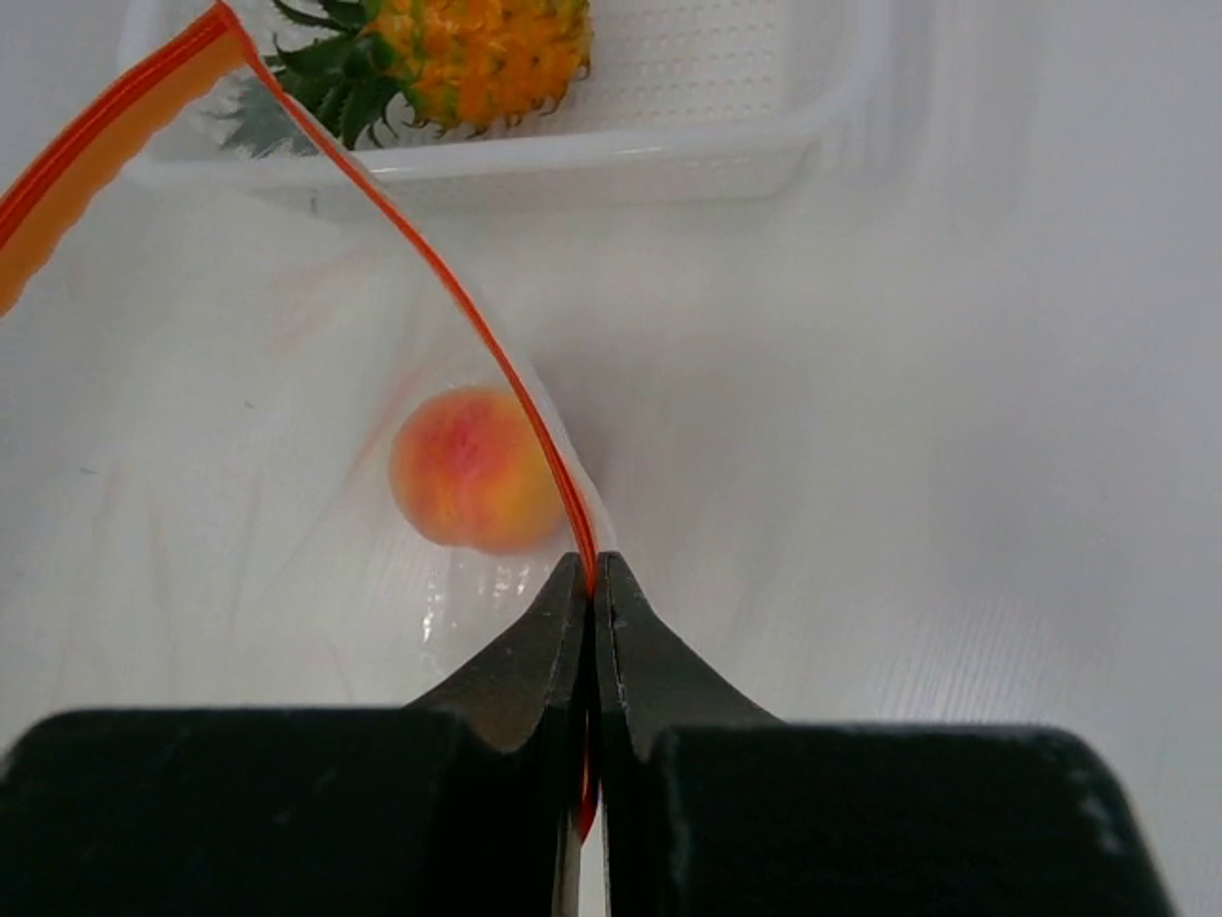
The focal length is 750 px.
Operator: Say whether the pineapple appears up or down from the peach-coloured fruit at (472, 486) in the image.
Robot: Up.
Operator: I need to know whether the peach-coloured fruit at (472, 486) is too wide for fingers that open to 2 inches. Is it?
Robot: Yep.
